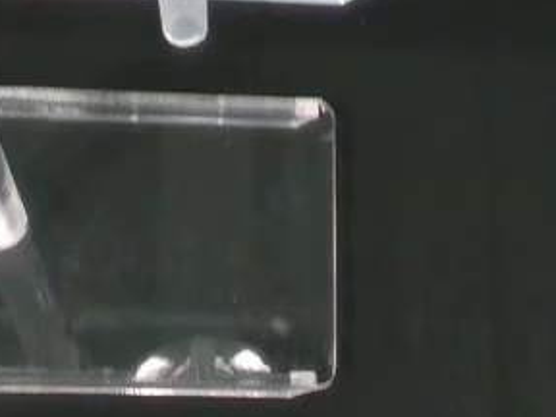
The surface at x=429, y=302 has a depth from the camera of 0.354 m.
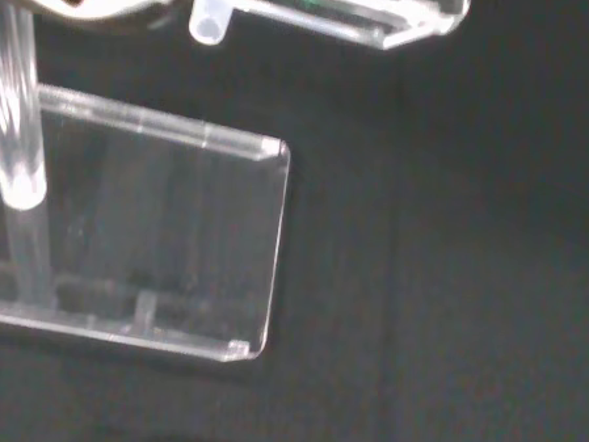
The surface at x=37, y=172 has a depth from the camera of 0.298 m.
